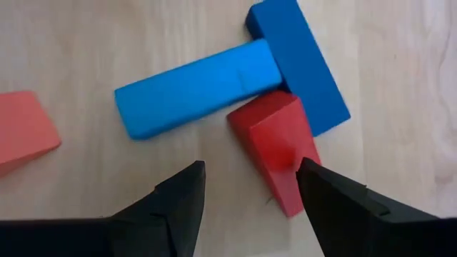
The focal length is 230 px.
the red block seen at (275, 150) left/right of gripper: right
